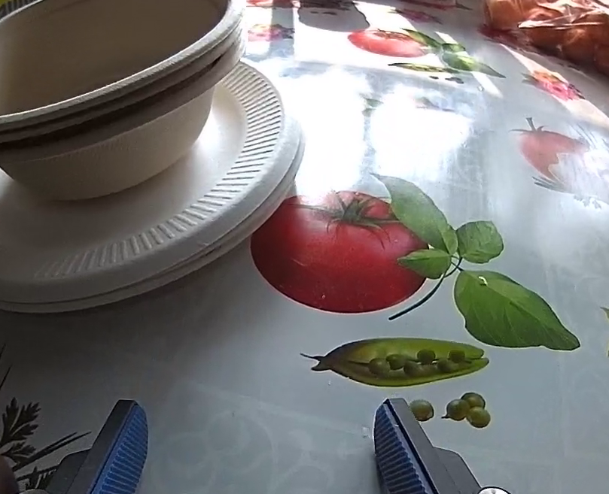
depth to the table at pixel (522, 168) ... 23 centimeters
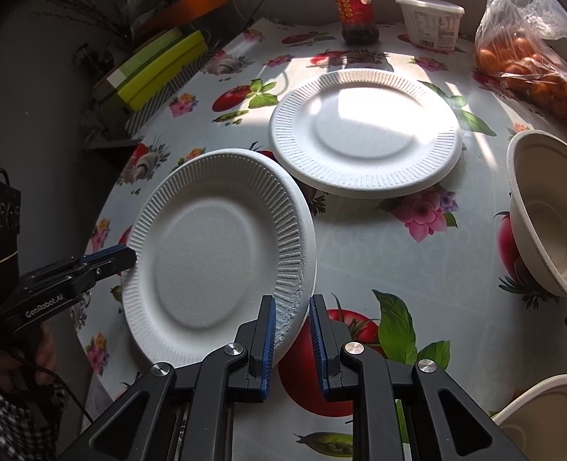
depth to the white ribbed paper plate at pixel (215, 256) ... 16 centimeters
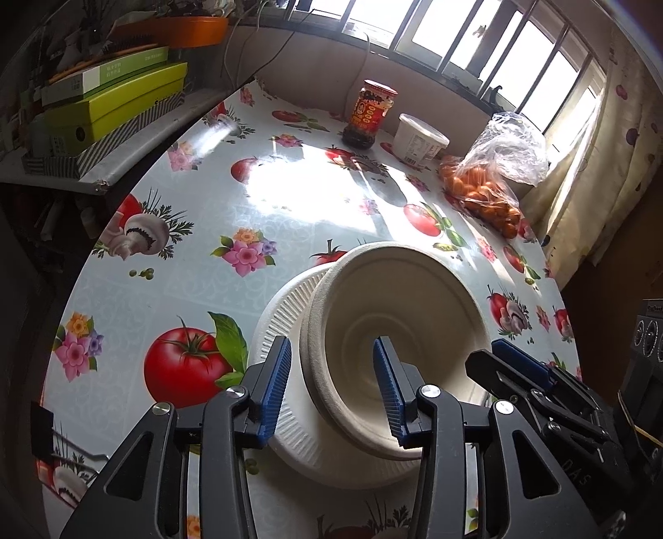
depth to the white ribbed plate at pixel (282, 315) ... 17 centimeters
